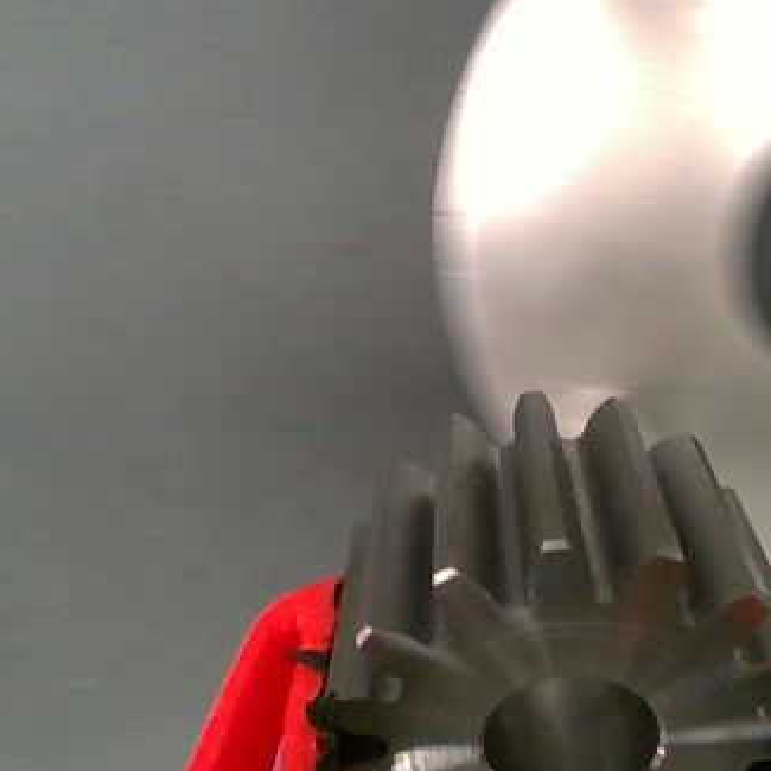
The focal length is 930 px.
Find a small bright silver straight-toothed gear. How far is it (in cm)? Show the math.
Location: (572, 660)
Edges: (338, 729), (770, 570)
Size in pixels = √((770 − 338)² + (729 − 570)²) = 460 px
Physical size ≈ 3.8 cm
Distance = focal length × physical size ÷ size in pixels = 930 × 3.8 ÷ 460 = 7.7 cm
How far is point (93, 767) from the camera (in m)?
0.196
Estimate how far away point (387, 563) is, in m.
0.078
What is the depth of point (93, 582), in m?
0.176
